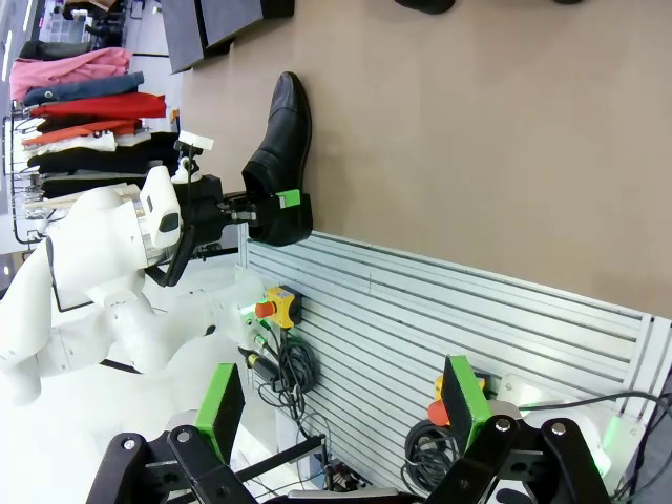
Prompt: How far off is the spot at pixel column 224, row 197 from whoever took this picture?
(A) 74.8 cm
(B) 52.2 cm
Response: (B)

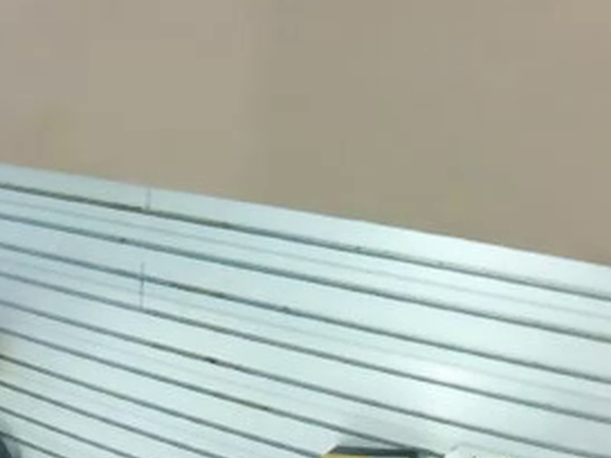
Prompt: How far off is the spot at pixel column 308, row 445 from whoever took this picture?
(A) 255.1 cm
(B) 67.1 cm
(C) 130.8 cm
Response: (B)

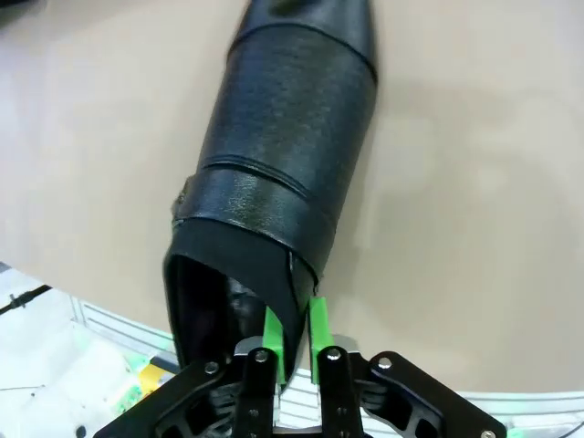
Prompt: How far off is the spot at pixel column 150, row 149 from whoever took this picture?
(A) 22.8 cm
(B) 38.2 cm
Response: (A)

